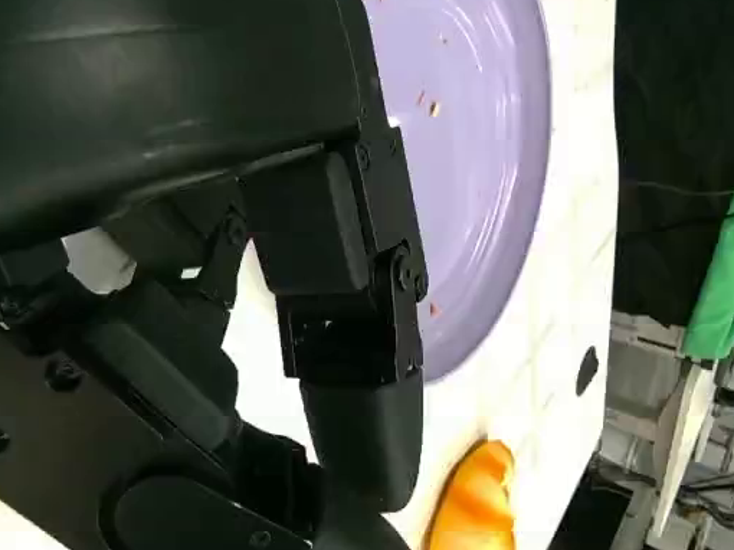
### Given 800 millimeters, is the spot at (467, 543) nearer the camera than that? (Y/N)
Y

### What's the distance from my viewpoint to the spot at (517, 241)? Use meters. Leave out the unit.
0.345

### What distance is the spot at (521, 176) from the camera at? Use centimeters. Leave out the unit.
34.3

